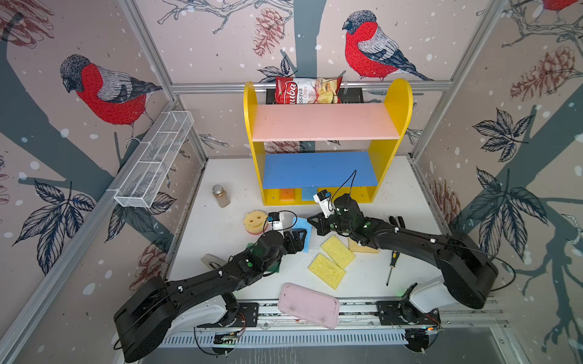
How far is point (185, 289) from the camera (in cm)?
46.9
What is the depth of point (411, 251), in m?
0.53
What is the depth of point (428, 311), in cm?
61.3
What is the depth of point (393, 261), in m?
0.86
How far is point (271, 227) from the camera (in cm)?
72.2
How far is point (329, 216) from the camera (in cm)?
75.6
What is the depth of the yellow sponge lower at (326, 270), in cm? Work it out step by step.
Physical span ~ 12.9 cm
Edge pixels: (312, 259), (341, 281)
Apparent span = sqrt((341 - 312)**2 + (281 - 259)**2) = 36 px
Focal length ~ 220 px
Depth = focal length * physical span / apparent span = 220 * 12.9 / 36 = 78.8 cm
